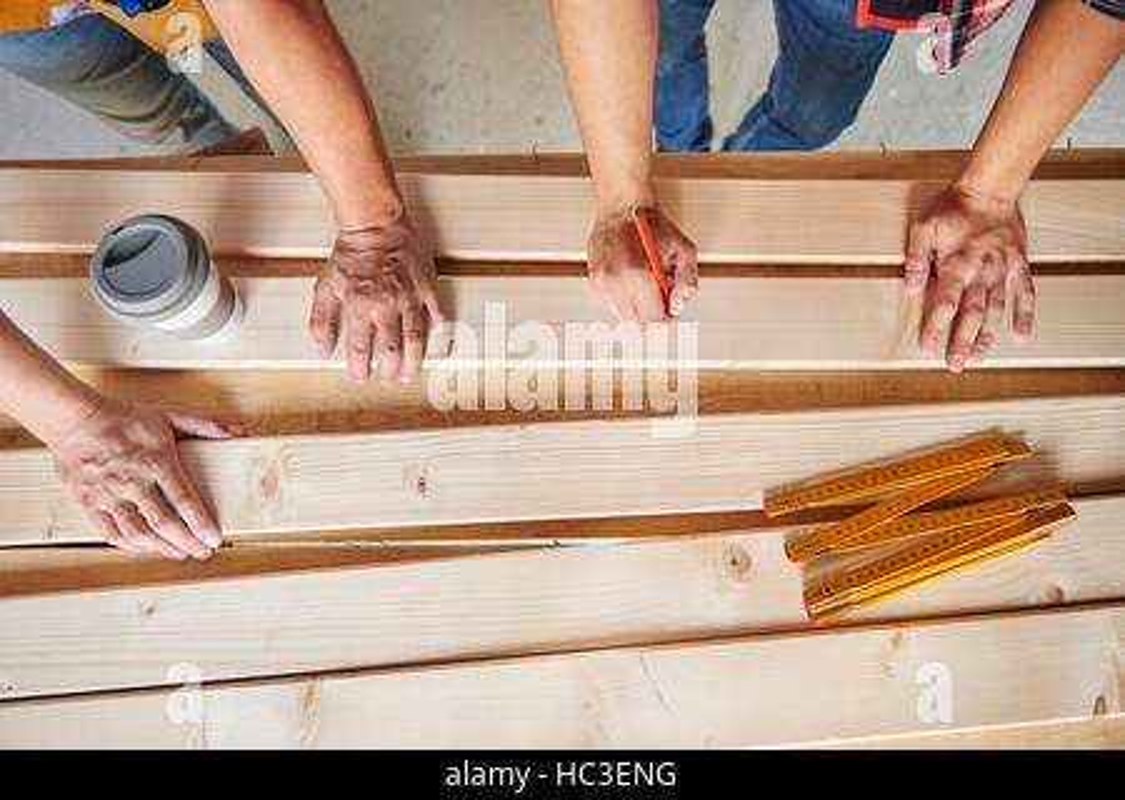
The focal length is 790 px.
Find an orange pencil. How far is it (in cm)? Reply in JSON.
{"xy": [651, 253], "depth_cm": 65.0}
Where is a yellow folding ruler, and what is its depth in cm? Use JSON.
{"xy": [926, 528], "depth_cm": 63.1}
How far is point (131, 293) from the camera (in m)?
0.584
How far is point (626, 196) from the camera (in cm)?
67.4
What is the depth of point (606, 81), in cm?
61.4
